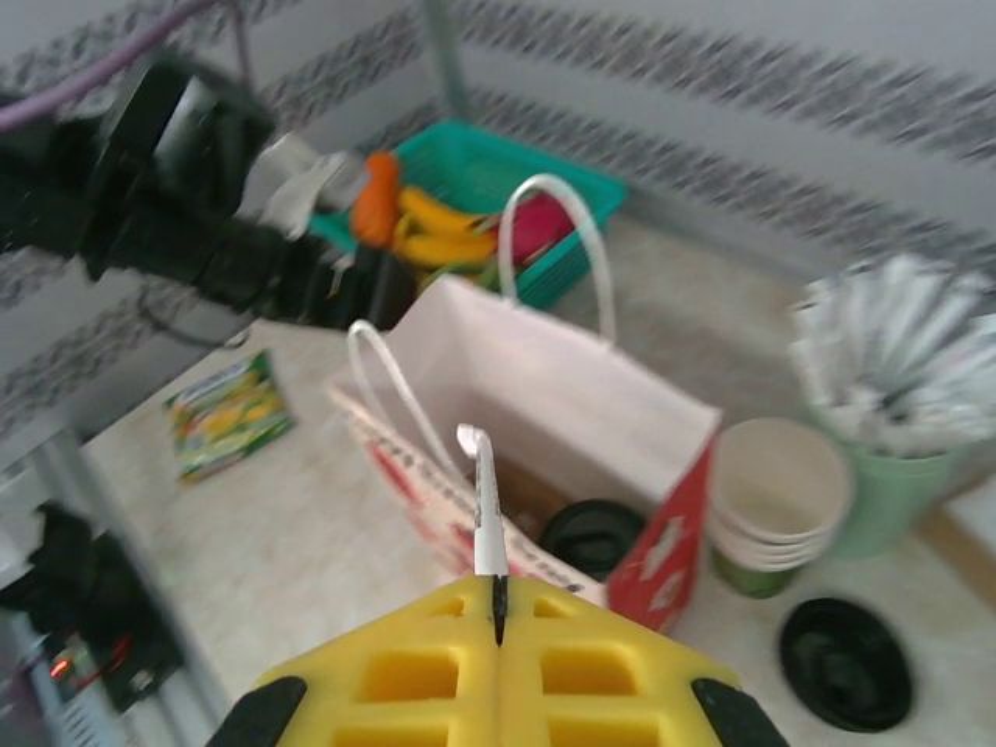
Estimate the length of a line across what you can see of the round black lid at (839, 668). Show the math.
Physical size: about 8.3 cm
Opposite edges: (793, 692), (895, 641)
Size in pixels = sqrt((895 - 793)^2 + (692 - 641)^2) = 114 px
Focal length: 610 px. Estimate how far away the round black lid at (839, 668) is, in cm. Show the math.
Depth = focal length * physical size / size in pixels = 610 * 8.3 / 114 = 44.4 cm
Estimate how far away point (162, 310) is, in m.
0.819
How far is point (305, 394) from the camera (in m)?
0.750
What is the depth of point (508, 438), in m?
0.544
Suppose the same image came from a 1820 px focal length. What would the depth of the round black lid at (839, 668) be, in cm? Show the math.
Depth = focal length * physical size / size in pixels = 1820 * 8.3 / 114 = 132.5 cm
